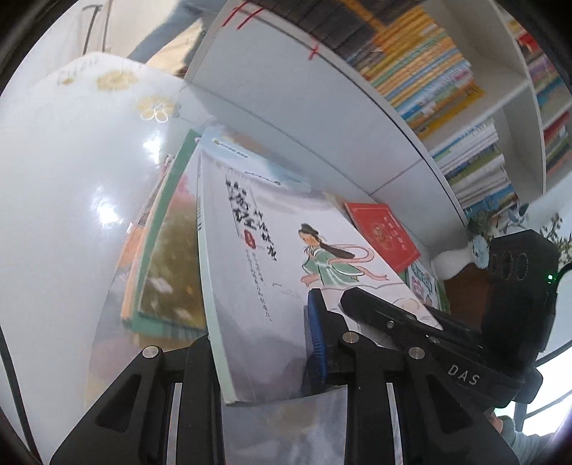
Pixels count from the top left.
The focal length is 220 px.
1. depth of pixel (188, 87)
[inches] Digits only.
11.7
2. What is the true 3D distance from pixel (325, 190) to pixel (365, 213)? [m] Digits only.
0.102
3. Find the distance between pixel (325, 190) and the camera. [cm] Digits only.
37.9
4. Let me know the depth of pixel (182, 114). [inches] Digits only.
10.2
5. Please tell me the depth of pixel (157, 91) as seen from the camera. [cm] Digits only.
25.0
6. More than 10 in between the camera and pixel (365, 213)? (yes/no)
yes
